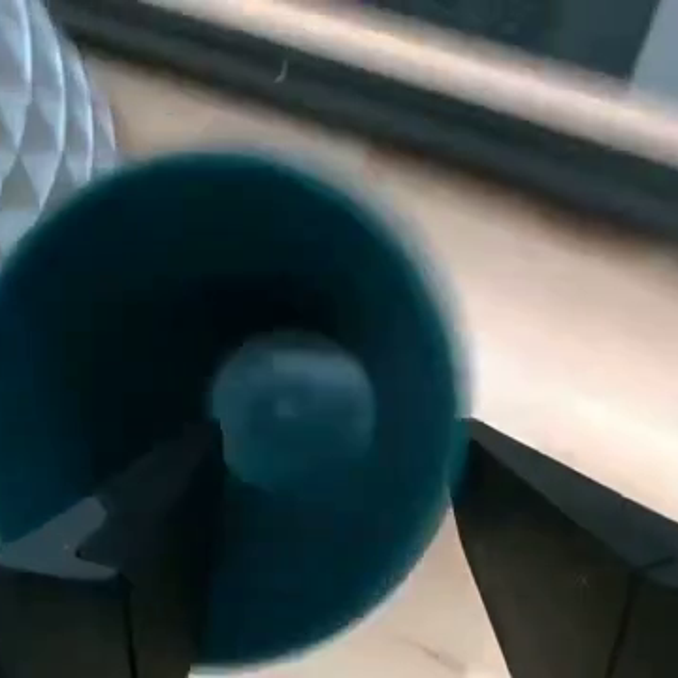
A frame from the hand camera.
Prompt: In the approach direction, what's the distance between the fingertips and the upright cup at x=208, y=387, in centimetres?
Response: 5.0

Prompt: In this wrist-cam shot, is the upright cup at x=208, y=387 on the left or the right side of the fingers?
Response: left

